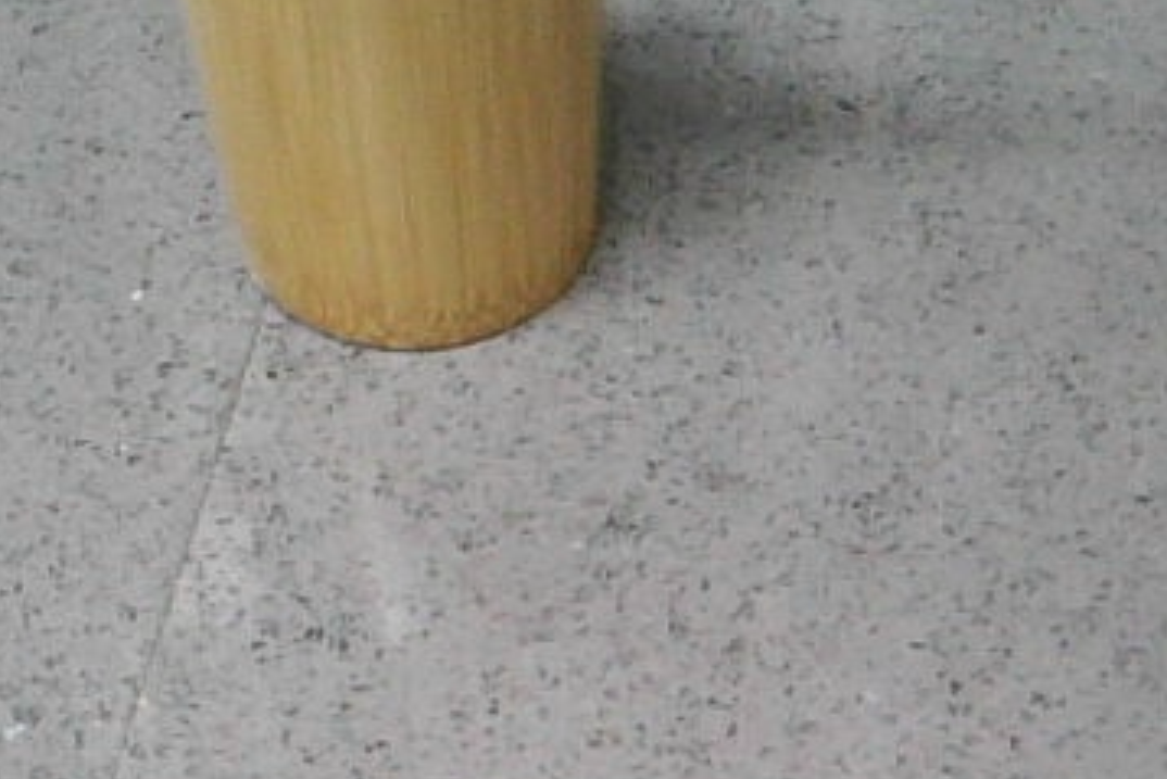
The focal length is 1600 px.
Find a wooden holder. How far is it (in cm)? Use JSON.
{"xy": [392, 30], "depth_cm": 27.4}
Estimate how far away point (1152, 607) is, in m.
0.311
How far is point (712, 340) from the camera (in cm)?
34.6
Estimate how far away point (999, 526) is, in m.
0.321
